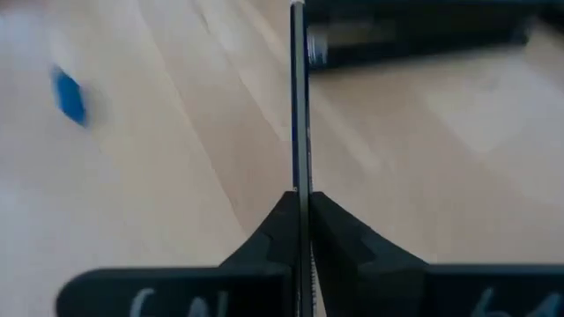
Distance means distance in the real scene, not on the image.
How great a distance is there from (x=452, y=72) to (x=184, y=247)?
0.203 meters

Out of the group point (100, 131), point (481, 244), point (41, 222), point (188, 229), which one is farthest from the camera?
point (100, 131)

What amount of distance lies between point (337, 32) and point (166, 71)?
14.0 cm

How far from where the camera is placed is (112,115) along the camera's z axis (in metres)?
0.224

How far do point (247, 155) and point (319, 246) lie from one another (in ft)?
0.357

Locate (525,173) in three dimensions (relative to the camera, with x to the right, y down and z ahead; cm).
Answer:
(13.3, 0.9, 15.3)

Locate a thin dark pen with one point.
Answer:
[299,106]

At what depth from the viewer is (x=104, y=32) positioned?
272mm

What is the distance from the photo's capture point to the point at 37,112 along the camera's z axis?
0.241 m

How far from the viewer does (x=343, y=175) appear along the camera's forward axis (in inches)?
6.70

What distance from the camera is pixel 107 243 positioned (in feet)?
0.584

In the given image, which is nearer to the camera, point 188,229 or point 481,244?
point 481,244

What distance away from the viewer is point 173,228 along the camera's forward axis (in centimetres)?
17.5

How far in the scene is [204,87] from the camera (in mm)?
219

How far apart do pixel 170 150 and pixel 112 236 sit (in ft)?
0.216

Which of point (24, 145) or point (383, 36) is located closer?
point (383, 36)

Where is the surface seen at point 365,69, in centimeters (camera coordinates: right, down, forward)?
(6.0, -6.2, 20.0)

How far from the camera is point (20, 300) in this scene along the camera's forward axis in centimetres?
17.2
